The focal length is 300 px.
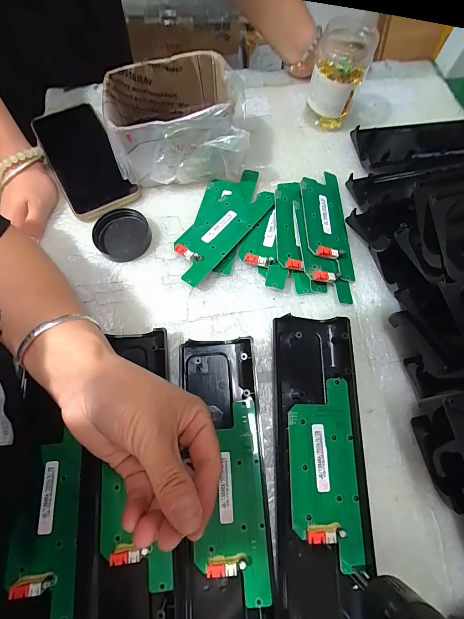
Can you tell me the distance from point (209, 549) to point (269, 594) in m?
0.051

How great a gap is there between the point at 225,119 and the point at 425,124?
27.1cm

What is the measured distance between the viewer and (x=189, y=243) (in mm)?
306

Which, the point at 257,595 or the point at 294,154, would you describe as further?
the point at 294,154

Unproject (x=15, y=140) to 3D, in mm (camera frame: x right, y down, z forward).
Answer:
(-222, -174, 303)

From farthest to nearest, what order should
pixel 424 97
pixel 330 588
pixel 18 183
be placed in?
pixel 424 97
pixel 18 183
pixel 330 588

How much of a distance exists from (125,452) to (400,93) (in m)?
0.540

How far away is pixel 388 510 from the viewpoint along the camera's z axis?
0.778 feet

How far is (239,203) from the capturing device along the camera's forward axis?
1.088 ft

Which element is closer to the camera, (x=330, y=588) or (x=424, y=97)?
(x=330, y=588)

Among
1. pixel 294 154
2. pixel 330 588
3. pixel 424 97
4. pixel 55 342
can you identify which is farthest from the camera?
pixel 424 97

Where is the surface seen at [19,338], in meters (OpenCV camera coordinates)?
(-0.155, 0.021, 0.216)

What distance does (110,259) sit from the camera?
1.018 ft

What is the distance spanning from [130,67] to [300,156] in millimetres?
207

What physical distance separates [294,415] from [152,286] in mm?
184

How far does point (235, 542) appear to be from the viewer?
0.728 feet

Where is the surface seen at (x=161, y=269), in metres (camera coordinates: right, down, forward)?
(-0.075, -0.043, 0.311)

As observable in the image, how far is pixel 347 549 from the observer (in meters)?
0.221

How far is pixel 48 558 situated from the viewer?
218 mm

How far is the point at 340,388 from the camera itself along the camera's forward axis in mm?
258

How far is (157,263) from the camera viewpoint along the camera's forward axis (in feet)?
1.027

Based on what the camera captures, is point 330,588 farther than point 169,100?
No

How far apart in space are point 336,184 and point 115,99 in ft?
0.850
